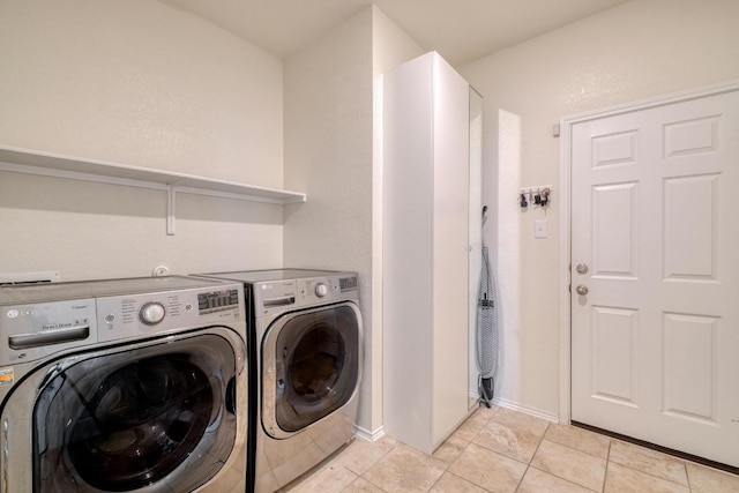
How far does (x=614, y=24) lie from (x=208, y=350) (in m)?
2.76

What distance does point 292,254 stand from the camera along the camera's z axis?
2381mm

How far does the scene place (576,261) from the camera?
6.65 feet

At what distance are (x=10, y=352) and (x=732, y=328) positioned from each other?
2854 mm

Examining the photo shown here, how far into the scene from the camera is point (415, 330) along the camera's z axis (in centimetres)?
181

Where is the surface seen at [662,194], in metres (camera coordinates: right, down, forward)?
(1.61, -0.29, 1.77)

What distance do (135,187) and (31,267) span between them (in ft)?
1.88

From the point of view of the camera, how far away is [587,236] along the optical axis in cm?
199

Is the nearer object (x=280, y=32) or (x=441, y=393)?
(x=441, y=393)

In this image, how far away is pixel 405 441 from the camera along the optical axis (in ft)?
6.03

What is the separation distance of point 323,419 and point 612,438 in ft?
5.57

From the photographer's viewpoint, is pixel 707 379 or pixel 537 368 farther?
pixel 537 368

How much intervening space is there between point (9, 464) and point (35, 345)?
11.8 inches

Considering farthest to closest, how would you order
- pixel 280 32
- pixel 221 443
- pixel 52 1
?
1. pixel 280 32
2. pixel 52 1
3. pixel 221 443

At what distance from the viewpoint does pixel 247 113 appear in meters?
2.27

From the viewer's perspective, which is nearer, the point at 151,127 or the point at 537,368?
the point at 151,127

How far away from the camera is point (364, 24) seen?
6.34 feet

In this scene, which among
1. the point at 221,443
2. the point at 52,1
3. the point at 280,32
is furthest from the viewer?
the point at 280,32

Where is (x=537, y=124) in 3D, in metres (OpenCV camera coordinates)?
(1.13, -0.82, 2.16)

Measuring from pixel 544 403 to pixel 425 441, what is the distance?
3.03 ft

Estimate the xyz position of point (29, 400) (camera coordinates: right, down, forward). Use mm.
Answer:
(-902, 407, 854)

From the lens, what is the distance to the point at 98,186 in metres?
1.64

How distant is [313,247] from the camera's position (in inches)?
87.4
